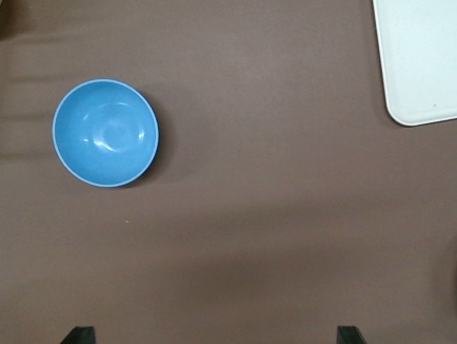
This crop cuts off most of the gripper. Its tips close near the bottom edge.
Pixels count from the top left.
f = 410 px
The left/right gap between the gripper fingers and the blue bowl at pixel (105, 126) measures 17.6 cm left.
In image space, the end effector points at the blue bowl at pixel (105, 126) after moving up.
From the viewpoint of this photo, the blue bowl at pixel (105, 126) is 54.9 cm away.
